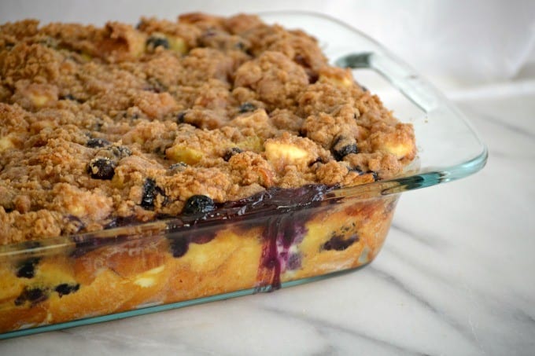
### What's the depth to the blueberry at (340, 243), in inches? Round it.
21 inches.

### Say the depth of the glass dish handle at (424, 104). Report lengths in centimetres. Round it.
60 centimetres.

